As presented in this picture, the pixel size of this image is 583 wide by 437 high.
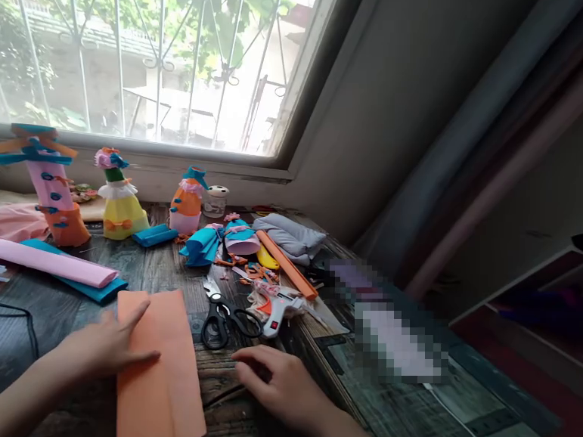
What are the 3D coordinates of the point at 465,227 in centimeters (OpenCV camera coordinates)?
(54.0, 4.4, 91.1)

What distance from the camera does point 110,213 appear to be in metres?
0.443

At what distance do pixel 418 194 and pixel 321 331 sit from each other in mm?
724

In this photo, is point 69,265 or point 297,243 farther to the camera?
point 297,243

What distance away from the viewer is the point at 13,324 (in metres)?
0.241

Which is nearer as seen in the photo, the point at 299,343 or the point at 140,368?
the point at 140,368

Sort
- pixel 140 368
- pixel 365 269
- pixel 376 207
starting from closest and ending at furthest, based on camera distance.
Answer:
pixel 140 368
pixel 365 269
pixel 376 207

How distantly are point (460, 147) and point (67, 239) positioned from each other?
42.39 inches

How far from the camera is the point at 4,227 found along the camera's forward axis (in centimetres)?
34.3

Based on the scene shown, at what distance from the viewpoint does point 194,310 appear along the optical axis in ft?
1.199

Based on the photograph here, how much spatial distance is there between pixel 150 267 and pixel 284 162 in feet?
2.080

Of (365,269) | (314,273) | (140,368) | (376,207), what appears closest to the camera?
(140,368)

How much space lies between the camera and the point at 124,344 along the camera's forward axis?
225 millimetres

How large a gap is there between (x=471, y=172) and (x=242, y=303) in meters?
0.841

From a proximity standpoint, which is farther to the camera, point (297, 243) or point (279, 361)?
point (297, 243)

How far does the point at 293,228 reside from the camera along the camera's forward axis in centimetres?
67.1

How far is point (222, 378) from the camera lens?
0.925 feet

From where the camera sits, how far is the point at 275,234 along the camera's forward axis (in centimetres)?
64.5

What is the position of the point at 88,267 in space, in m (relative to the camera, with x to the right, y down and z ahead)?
(-0.347, 0.112, 0.335)

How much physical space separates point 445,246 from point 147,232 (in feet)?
3.148

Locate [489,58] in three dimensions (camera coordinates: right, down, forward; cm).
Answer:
(56.2, -62.5, 89.9)

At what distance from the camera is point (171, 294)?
1.242ft

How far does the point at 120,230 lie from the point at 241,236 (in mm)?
278
